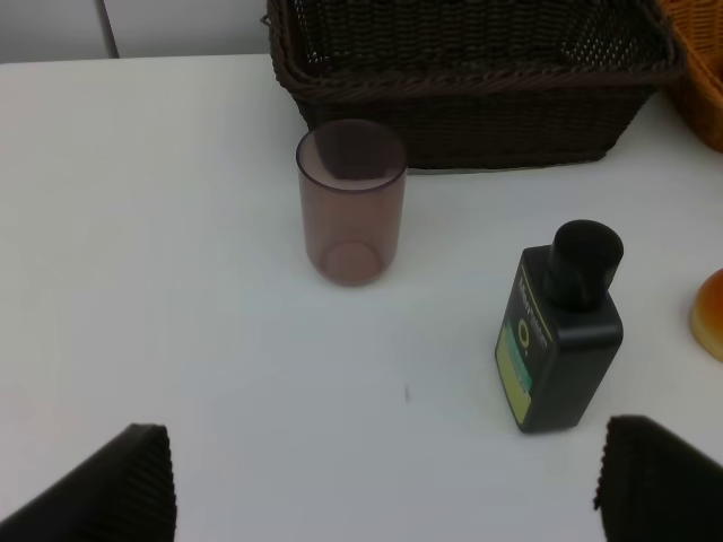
Operator: Roughly how long would you say the mauve cup @ (353, 160) is in centimetres? Reply in plain English.
Robot: About 10.8 cm, I think.
Operator: Teleop here, how wide is the mauve cup @ (353, 160) so I can set the jaws in centimetres? Reply in plain English.
Robot: Just about 6.3 cm.
Operator: Pick the nearer of the dark basket @ (482, 84) and the label @ (525, 338). Reply in plain English.
Robot: It looks like the label is nearer.
